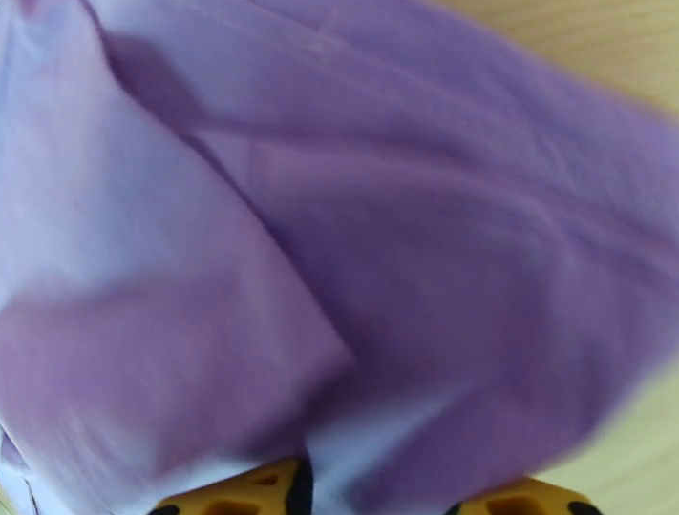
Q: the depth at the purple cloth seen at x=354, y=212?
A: 7.0 cm.
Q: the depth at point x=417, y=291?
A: 7.2 cm.
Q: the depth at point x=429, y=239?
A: 7.0 cm.
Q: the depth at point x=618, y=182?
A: 5.9 cm.
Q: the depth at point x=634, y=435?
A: 7.3 cm.
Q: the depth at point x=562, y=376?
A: 6.9 cm.
